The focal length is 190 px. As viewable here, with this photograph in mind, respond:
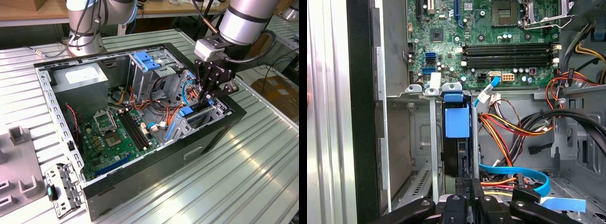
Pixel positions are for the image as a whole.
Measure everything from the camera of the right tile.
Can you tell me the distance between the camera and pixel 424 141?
12.66 inches

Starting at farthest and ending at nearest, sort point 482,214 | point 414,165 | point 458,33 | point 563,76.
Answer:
point 414,165 > point 458,33 > point 563,76 > point 482,214

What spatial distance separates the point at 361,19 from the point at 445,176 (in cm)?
15.1

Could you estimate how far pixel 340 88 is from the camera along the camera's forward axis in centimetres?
32.7

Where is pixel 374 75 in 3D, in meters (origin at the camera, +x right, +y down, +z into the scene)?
(-0.067, -0.032, 0.151)

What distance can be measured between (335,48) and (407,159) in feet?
0.775

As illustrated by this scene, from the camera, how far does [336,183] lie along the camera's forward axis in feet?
1.093

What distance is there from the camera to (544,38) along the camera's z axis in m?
0.296

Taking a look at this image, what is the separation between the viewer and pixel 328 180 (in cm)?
33.3

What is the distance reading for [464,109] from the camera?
0.536 feet

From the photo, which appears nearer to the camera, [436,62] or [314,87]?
[436,62]

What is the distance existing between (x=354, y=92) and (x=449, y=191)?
119mm

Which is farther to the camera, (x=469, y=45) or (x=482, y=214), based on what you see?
(x=469, y=45)

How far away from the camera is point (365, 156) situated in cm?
15.0

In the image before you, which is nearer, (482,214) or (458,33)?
(482,214)

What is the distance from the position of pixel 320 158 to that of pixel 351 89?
26.6cm

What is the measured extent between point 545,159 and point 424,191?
21.7cm

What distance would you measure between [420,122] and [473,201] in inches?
8.60

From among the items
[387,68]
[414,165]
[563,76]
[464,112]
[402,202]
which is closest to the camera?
[464,112]

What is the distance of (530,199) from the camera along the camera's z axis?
112mm

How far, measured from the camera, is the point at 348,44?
0.147 meters

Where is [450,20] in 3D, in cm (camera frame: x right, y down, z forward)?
(-1.0, -15.4, 29.9)

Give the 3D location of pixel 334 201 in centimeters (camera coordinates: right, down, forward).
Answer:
(-22.4, 15.9, 33.5)
